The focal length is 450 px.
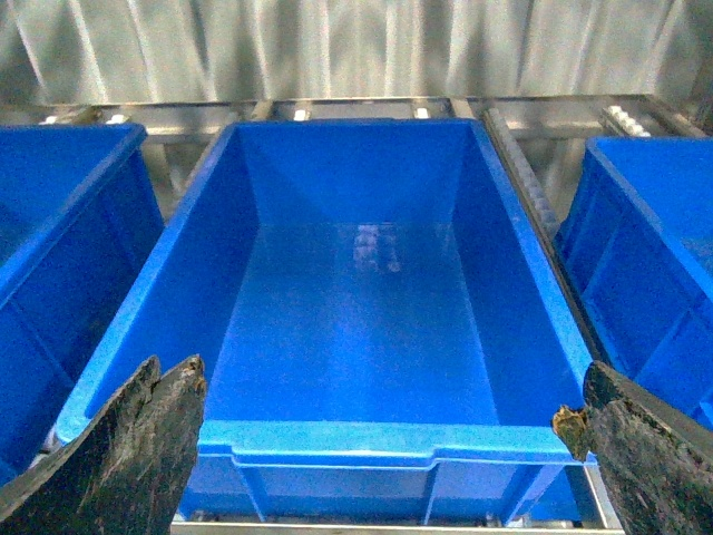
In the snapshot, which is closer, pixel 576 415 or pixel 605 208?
pixel 576 415

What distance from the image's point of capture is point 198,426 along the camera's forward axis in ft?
0.33

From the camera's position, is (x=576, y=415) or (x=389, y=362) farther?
(x=389, y=362)

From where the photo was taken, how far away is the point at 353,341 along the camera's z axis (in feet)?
1.81

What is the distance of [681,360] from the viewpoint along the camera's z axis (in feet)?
1.26

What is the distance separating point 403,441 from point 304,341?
0.987 ft

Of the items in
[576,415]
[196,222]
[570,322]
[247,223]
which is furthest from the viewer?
[247,223]

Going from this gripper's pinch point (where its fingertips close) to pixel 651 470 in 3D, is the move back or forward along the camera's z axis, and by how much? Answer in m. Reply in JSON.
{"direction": "back", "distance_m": 0.024}

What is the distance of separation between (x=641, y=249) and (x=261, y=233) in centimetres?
53.4

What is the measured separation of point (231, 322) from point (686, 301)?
49.3 cm

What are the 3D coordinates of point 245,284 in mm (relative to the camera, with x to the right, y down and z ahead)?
(-159, 17, 636)

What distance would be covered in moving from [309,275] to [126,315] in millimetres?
321

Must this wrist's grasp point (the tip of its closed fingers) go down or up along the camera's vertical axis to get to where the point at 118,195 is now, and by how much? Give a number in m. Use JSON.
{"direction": "up", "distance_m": 0.122}

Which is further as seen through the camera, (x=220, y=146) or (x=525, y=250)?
(x=220, y=146)

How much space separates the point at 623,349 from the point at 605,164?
0.725ft

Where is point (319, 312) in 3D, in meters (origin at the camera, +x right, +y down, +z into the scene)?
(-0.050, 0.053, 0.592)

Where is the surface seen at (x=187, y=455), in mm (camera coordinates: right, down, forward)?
(-36, 39, 95)

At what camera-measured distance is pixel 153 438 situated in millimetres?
80

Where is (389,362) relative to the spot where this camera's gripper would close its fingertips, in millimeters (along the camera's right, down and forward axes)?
(31, 83, 424)

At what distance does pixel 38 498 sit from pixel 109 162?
1.834ft

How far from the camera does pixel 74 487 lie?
6.5 centimetres

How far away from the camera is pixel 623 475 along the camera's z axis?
0.08 metres

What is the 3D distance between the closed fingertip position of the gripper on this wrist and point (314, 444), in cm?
18.8

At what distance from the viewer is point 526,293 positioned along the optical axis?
40.5cm

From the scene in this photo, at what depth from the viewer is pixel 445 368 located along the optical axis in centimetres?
51.4

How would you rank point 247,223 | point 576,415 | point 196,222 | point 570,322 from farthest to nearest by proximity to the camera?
point 247,223
point 196,222
point 570,322
point 576,415

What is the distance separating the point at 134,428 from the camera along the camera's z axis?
3.03 inches
